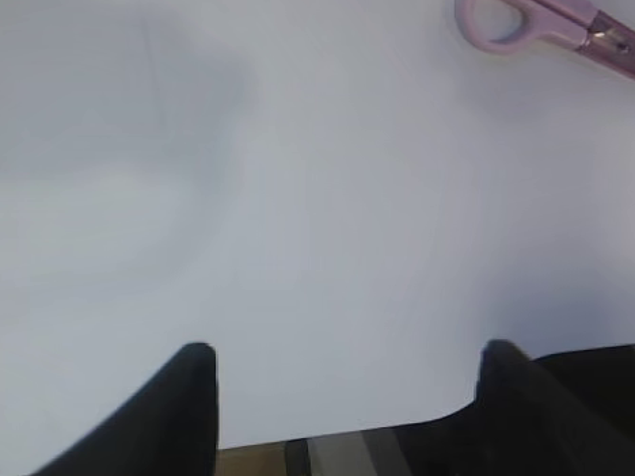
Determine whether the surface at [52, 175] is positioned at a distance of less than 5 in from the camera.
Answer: No.
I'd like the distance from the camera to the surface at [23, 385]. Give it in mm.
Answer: 289
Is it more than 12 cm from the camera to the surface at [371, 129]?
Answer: Yes.
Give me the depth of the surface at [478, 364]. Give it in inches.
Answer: 12.1
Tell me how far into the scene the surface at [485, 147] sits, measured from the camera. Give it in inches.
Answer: 11.3
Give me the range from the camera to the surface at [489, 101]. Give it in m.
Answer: 0.284
